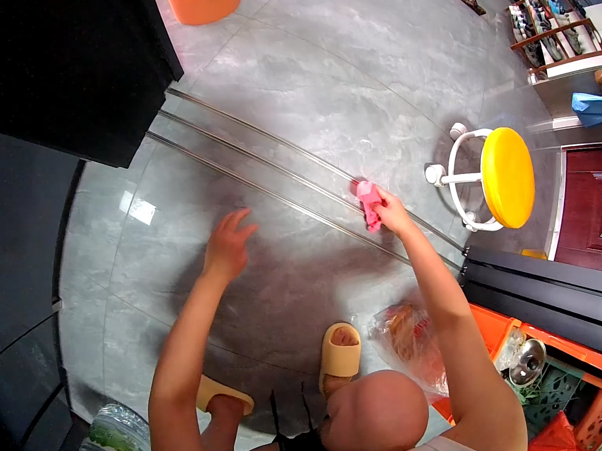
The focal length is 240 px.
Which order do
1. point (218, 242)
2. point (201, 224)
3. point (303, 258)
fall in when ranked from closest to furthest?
point (218, 242) → point (201, 224) → point (303, 258)

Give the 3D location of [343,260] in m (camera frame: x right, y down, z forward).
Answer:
(0.101, 0.084, 0.580)

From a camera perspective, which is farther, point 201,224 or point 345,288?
point 345,288

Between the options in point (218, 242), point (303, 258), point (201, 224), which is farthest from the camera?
point (303, 258)

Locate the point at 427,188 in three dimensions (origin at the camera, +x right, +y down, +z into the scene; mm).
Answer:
(348, -104, 607)

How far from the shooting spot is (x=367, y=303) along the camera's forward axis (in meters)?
0.60

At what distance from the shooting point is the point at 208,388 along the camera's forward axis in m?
0.46

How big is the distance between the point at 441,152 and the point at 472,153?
15.9cm

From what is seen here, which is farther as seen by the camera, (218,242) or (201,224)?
(201,224)

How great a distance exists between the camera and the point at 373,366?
2.039 feet

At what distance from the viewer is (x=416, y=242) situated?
0.43 metres

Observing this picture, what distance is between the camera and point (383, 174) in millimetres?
578

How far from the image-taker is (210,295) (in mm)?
357

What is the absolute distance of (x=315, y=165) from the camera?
542 millimetres

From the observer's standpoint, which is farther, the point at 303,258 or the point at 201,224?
the point at 303,258

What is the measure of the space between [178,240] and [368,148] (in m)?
0.50

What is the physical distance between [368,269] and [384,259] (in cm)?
5.1

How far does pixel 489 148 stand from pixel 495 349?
486 mm

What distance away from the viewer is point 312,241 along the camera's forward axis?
0.56 metres

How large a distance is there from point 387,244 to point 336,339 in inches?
10.87

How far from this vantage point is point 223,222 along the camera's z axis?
417 mm

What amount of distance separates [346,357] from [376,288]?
198mm

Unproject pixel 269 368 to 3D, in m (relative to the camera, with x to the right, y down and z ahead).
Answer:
(-0.089, 0.373, 0.555)
